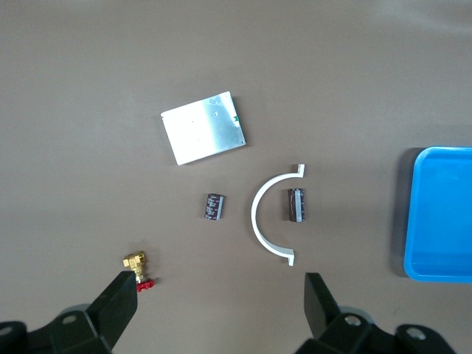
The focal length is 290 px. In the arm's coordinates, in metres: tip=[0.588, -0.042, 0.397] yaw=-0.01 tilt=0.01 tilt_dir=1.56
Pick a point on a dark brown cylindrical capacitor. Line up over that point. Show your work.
Dark brown cylindrical capacitor: at (296, 195)
Where the gripper would land: (233, 195)
Offset right in the picture: about 0.117 m
Offset up in the picture: about 0.002 m
Picture right, in the arm's axes = (cos(yaw), sin(yaw)) = (cos(-0.01), sin(-0.01)) = (1.000, -0.010)
Picture up, in the arm's axes = (-sin(yaw), cos(yaw)) = (0.010, 1.000)
Move = offset right * picture right + offset up * picture up = 0.117 * (1.000, -0.010) + 0.002 * (0.010, 1.000) = (0.117, 0.001) m
Goal = tip + move = (0.588, -0.042) + (0.117, 0.001) = (0.705, -0.041) m
Distance to move = sqrt(0.117^2 + 0.001^2) = 0.117 m
Lined up to begin with (within 0.02 m)? 0.117 >= 0.02, so no
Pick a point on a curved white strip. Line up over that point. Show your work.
Curved white strip: at (284, 252)
Where the gripper would land: (233, 195)
Offset right in the picture: about 0.097 m
Offset up in the picture: about -0.113 m
Picture right, in the arm's axes = (cos(yaw), sin(yaw)) = (cos(-0.01), sin(-0.01)) = (1.000, -0.010)
Picture up, in the arm's axes = (-sin(yaw), cos(yaw)) = (0.010, 1.000)
Move = offset right * picture right + offset up * picture up = 0.097 * (1.000, -0.010) + (-0.113) * (0.010, 1.000) = (0.096, -0.114) m
Goal = tip + move = (0.588, -0.042) + (0.096, -0.114) = (0.684, -0.156) m
Distance to move = sqrt(0.096^2 + (-0.114)^2) = 0.149 m
Lined up to begin with (within 0.02 m)? 0.149 >= 0.02, so no
